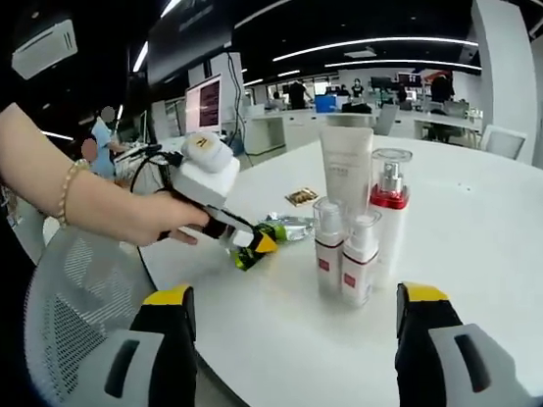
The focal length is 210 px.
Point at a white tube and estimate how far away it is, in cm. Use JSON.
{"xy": [347, 146], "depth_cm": 20.0}
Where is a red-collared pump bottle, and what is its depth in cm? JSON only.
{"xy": [390, 188], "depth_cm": 17.9}
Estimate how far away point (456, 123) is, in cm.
180.5
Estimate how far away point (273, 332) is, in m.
0.196
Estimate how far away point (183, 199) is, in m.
0.210
